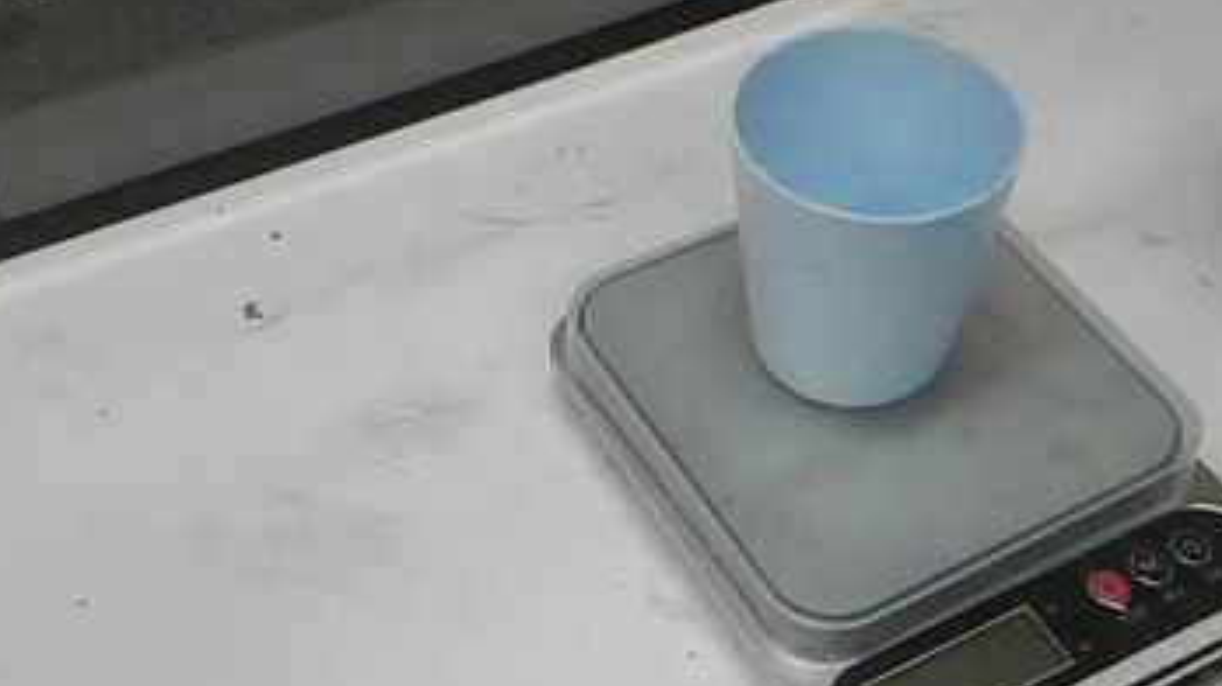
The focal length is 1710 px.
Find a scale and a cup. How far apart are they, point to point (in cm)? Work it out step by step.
Scale: pixel (985, 572), depth ≈ 45.1 cm
Cup: pixel (873, 138), depth ≈ 46.8 cm
Offset in the image plane ≈ 12.1 cm
Depth offset = 46.8 - 45.1 = 1.7 cm
Total distance = √(offset in the image plane² + depth offset²) = √(12.1² + 1.7²) = 12.2 cm
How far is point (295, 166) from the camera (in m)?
0.596
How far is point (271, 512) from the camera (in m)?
0.497
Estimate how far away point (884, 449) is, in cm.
47.1
